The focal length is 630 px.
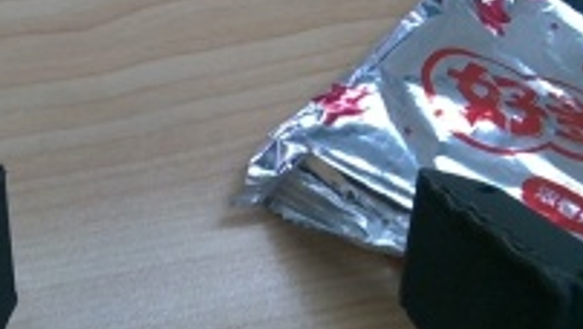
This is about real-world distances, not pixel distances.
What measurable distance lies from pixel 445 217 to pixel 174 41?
9.7 cm

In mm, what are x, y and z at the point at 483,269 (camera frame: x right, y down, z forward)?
(26, 15, 91)

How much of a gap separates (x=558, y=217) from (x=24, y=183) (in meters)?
0.123

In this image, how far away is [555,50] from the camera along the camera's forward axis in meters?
0.209

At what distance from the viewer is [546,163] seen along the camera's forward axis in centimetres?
16.9

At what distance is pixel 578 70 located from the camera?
0.674 ft

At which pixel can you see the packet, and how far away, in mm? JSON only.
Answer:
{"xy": [552, 116], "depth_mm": 183}

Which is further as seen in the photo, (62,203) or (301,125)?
(301,125)

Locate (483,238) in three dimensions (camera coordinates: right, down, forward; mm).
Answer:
(25, 10, 91)

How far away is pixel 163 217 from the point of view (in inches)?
5.45

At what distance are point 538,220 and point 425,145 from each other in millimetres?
69

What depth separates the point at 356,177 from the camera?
13.6 cm

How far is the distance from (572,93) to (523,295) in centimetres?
12.7

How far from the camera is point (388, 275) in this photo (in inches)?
5.85

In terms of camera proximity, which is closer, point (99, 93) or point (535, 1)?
point (99, 93)

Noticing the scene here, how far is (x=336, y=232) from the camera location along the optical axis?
0.441 feet

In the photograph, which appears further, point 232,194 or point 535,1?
point 535,1

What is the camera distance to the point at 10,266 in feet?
0.312
